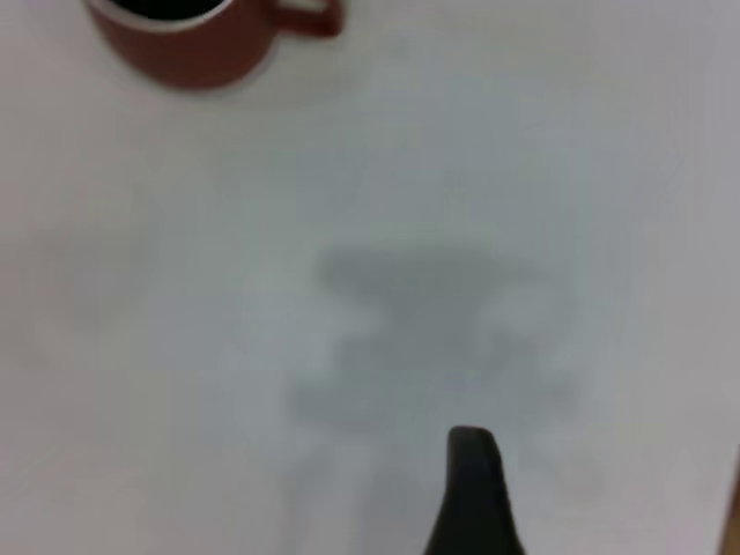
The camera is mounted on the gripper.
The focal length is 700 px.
Which is farther out, the cup at (191,52) or the spot at pixel (387,288)? The spot at pixel (387,288)
From the camera, how far is the spot at pixel (547,205)? In centimeters, please. 40.9 cm
Checking: how far is the spot at pixel (659,459) from my camera right now? In centimeters, please. 41.1 cm
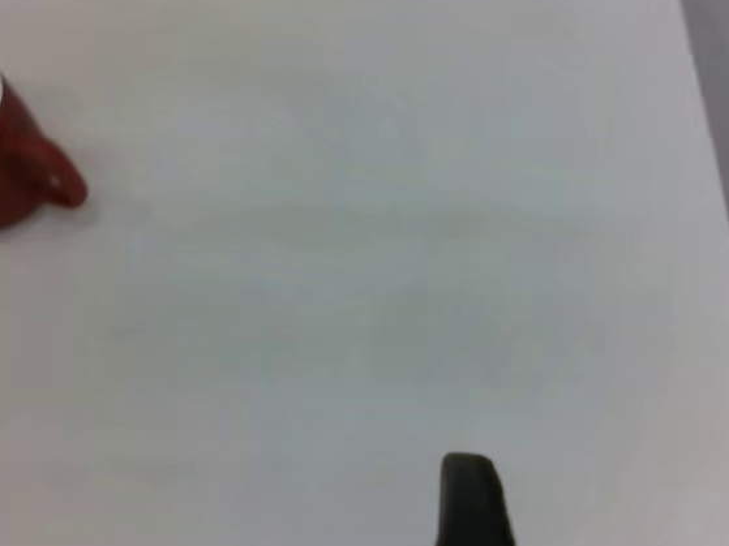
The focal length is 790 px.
Which is farther out, the spot at pixel (678,399) or the spot at pixel (157,18)? The spot at pixel (157,18)
From the camera, how far is the spot at pixel (629,42)? In centimeters, please. 63.6 cm
Checking: how far is the spot at pixel (30,532) from my camera right now? In centimeters, please. 43.7 cm
